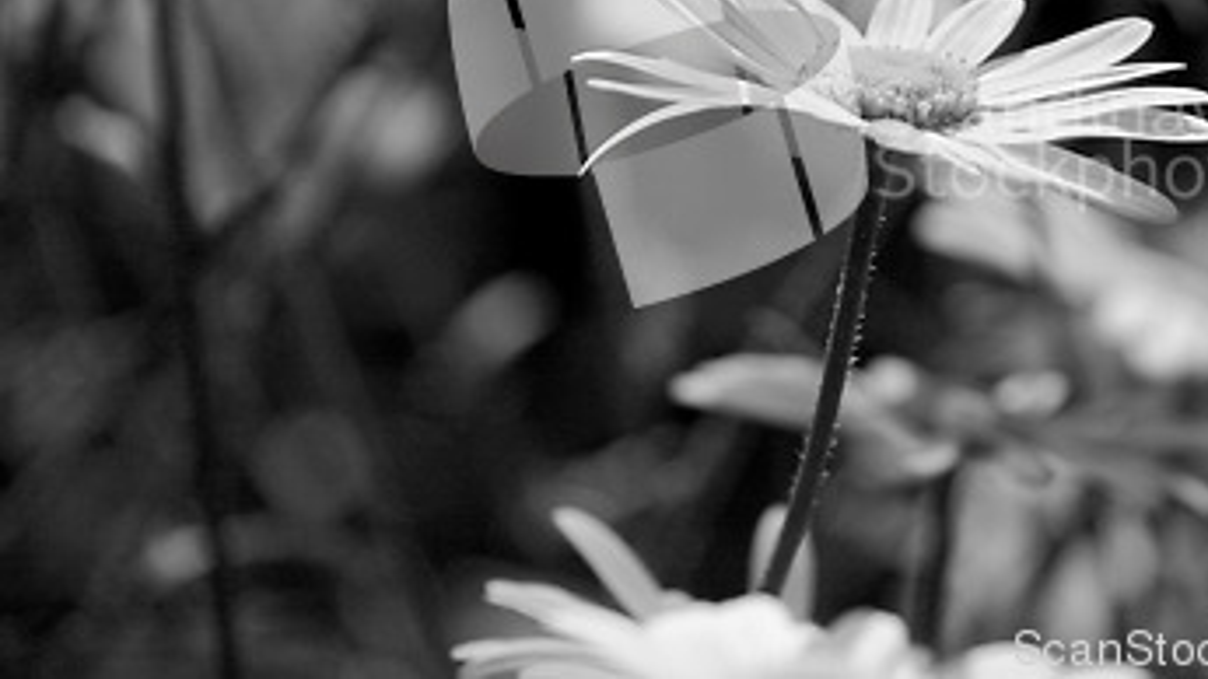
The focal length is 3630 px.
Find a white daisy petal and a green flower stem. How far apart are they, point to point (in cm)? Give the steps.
White daisy petal: at (1104, 127), depth: about 25.3 cm
Green flower stem: at (835, 369), depth: about 25.0 cm
Difference in the image plane: about 2.5 cm
Depth difference = 25.3 - 25.0 = 0.3 cm
Total distance = sqrt(difference in the image plane^2 + depth difference^2) = sqrt(2.5^2 + 0.3^2) = 2.5 cm
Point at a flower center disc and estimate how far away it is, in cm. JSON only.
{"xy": [915, 89], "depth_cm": 26.3}
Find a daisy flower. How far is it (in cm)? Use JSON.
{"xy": [905, 71], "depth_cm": 26.5}
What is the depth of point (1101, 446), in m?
0.314
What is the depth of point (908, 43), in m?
0.272
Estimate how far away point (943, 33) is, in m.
0.272
